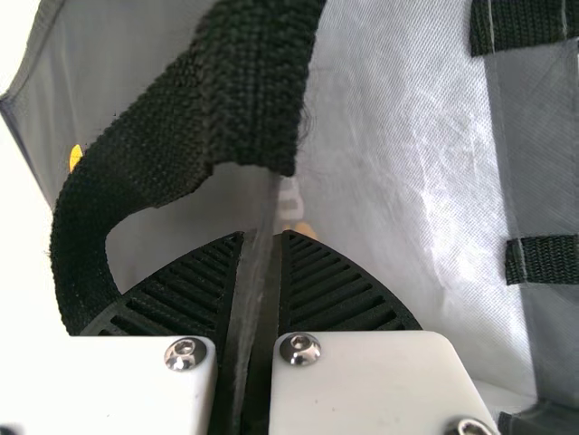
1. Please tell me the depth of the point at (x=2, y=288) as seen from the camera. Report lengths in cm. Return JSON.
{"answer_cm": 34.9}
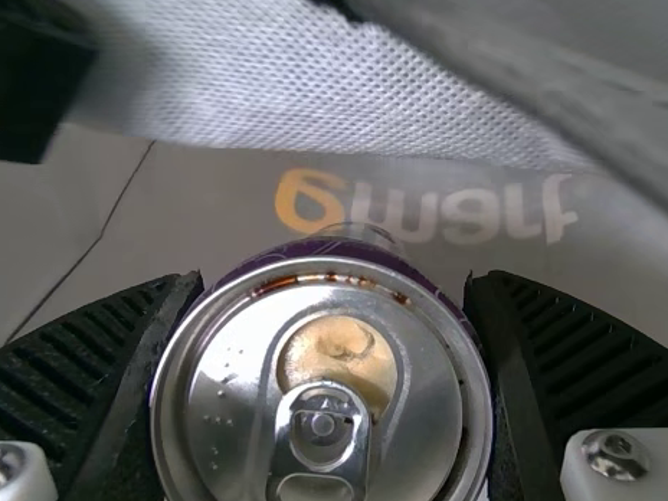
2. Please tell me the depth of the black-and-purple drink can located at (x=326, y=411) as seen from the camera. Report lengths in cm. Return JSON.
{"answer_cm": 8.7}
